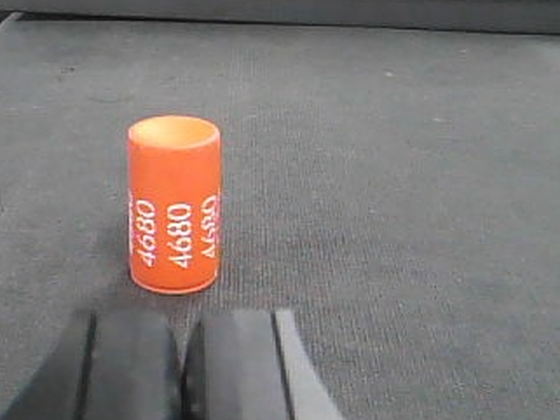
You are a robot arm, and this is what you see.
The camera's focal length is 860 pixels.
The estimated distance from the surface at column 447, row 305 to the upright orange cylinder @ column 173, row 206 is 143 mm.
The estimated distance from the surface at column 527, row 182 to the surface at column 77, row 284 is 309 mm.
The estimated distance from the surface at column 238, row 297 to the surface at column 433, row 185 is 191 mm.
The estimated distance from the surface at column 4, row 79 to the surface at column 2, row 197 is 248 mm.
